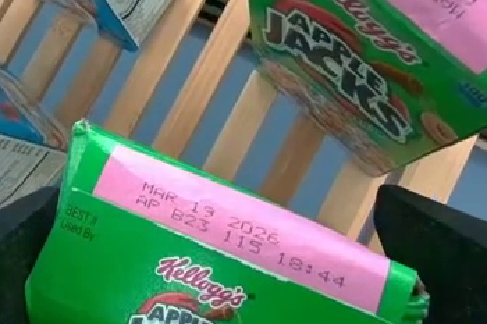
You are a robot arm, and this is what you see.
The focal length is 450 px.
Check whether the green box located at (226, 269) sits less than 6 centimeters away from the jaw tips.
yep
